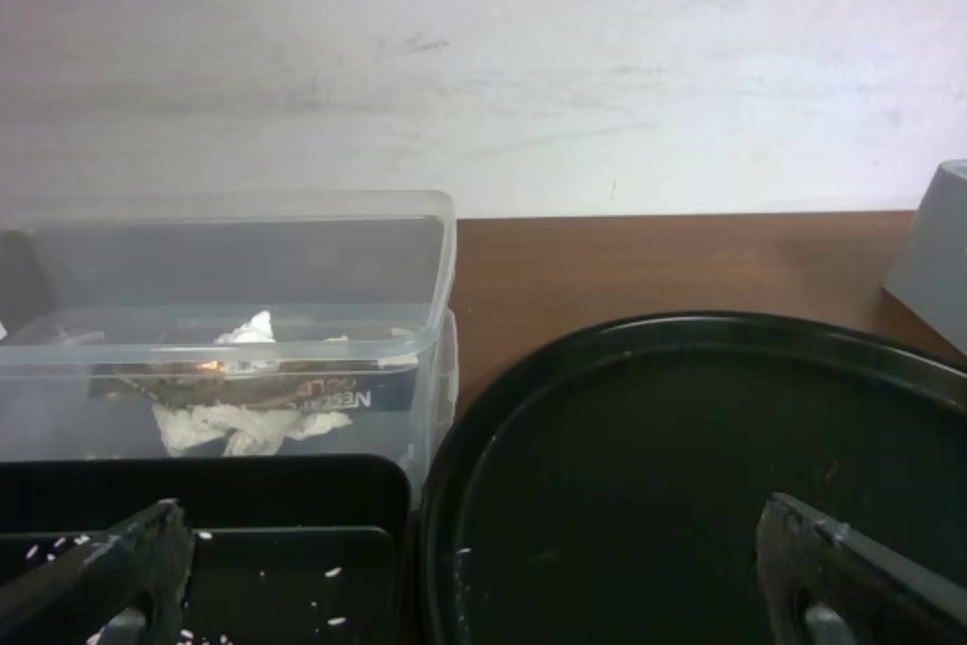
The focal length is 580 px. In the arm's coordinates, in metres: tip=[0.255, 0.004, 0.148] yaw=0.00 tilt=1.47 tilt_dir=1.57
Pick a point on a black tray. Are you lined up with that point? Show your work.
Black tray: at (264, 484)
Going straight down, the gripper lands: below the picture
Error right in the picture: about -0.106 m
Error up in the picture: about 0.131 m
Picture right, in the arm's axes = (cos(yaw), sin(yaw)) = (cos(0.00), sin(0.00)) = (1.000, 0.000)
Picture up, in the arm's axes = (-sin(yaw), cos(yaw)) = (0.000, 1.000)
Move = error right * picture right + error up * picture up = -0.106 * (1.000, 0.000) + 0.131 * (0.000, 1.000) = (-0.106, 0.131) m
Goal = tip + move = (0.255, 0.004) + (-0.106, 0.131) = (0.149, 0.135) m
Distance to move = sqrt((-0.106)^2 + 0.131^2) = 0.169 m
Lined up (within 0.02 m)? 0.169 >= 0.02, so no
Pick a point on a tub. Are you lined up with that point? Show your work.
Tub: at (264, 269)
Going straight down, the gripper lands: below the picture
Error right in the picture: about -0.159 m
Error up in the picture: about 0.317 m
Picture right, in the arm's axes = (cos(yaw), sin(yaw)) = (cos(0.00), sin(0.00)) = (1.000, 0.000)
Picture up, in the arm's axes = (-sin(yaw), cos(yaw)) = (0.000, 1.000)
Move = error right * picture right + error up * picture up = -0.159 * (1.000, 0.000) + 0.317 * (0.000, 1.000) = (-0.159, 0.317) m
Goal = tip + move = (0.255, 0.004) + (-0.159, 0.317) = (0.096, 0.321) m
Distance to move = sqrt((-0.159)^2 + 0.317^2) = 0.355 m
Lined up (within 0.02 m)? 0.355 >= 0.02, so no
